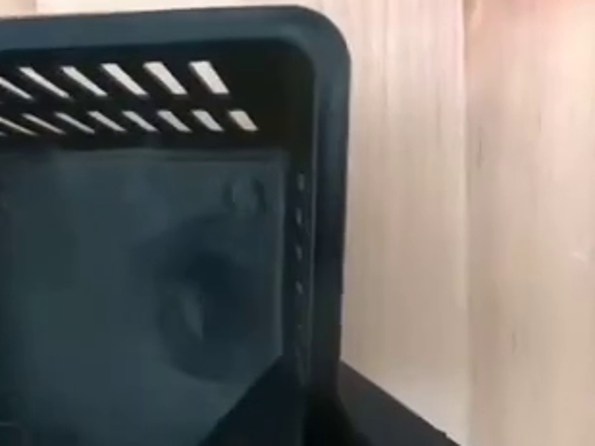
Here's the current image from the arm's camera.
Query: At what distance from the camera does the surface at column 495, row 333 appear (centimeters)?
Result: 13.6 centimeters
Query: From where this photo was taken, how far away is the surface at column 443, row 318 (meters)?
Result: 0.137 meters
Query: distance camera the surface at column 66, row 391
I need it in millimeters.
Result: 145 millimeters
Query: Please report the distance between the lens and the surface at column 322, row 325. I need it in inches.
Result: 3.3 inches
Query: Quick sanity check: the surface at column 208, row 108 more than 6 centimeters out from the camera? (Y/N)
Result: Y
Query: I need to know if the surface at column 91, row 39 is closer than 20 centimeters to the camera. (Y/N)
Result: Y
